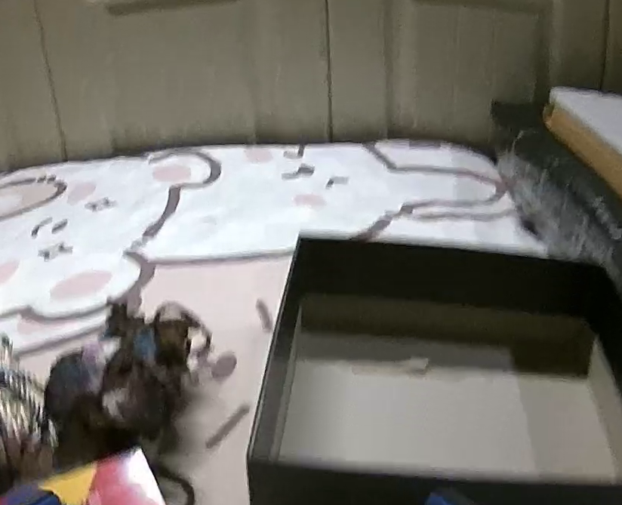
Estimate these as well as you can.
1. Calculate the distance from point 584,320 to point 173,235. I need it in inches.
Roughly 13.5 inches.
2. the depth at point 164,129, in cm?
It's 69.4 centimetres away.
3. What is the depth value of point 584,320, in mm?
Maybe 340 millimetres.
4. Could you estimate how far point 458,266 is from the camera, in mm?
I'd estimate 339 millimetres.
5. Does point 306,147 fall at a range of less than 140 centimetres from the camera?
Yep.
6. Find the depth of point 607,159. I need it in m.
Looks like 0.405 metres.
